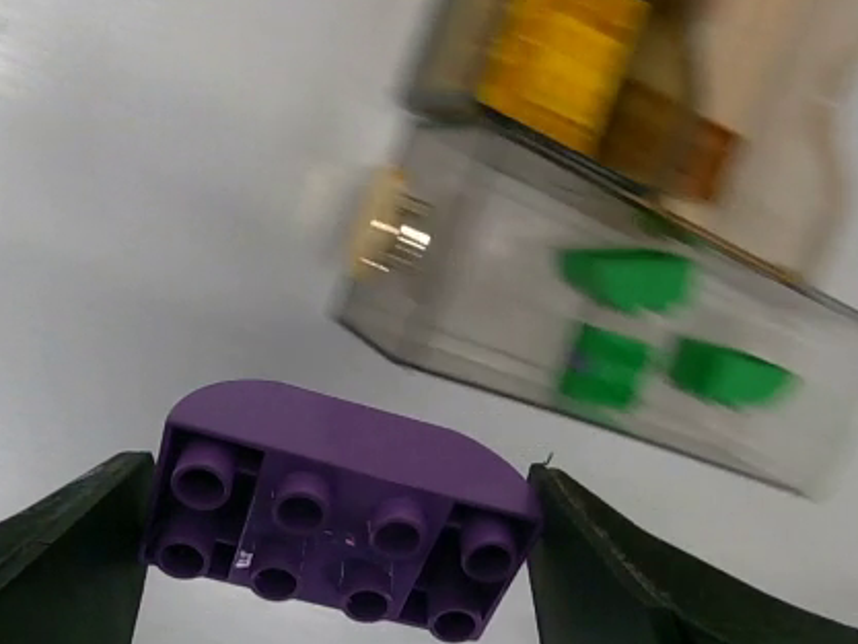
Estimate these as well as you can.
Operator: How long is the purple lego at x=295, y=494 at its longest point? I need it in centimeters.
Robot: 6.1 cm
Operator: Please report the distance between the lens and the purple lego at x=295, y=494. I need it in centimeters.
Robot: 12.2 cm
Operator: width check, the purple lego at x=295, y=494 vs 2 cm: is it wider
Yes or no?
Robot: yes
